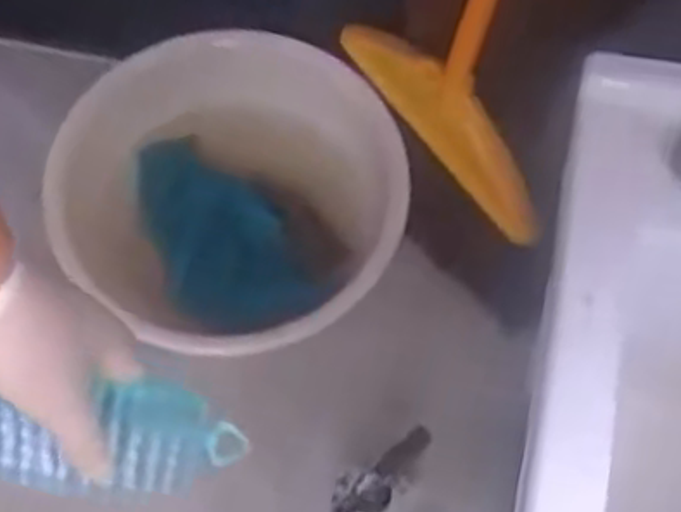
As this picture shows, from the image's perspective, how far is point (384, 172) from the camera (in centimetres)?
96.9

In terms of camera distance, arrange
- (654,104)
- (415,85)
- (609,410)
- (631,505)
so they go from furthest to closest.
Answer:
(415,85), (631,505), (654,104), (609,410)

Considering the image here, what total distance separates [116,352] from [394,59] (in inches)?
17.37

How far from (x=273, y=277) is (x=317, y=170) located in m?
0.105

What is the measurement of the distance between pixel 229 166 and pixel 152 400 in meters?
0.487

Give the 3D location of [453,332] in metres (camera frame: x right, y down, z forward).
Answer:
(0.101, 0.069, 0.990)

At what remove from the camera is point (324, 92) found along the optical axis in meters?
0.953

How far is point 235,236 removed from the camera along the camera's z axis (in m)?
0.984

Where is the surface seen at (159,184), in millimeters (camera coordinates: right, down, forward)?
(-161, -64, 976)

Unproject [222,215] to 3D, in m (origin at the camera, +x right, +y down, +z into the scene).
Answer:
(-0.107, -0.037, 0.989)

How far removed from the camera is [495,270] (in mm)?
998

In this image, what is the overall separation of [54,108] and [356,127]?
0.963 feet

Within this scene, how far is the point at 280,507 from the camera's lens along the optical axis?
0.906 metres

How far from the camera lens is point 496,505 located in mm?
910

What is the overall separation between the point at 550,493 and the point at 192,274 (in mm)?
489

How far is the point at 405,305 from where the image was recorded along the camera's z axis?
1.005 metres

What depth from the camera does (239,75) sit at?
0.969 m

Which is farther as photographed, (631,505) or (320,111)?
(320,111)

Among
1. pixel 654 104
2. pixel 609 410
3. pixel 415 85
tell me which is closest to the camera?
pixel 609 410

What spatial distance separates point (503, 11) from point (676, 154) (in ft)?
1.770

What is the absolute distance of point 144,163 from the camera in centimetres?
97.8

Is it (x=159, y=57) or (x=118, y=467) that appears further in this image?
(x=159, y=57)

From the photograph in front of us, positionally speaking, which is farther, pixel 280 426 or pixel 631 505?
pixel 280 426
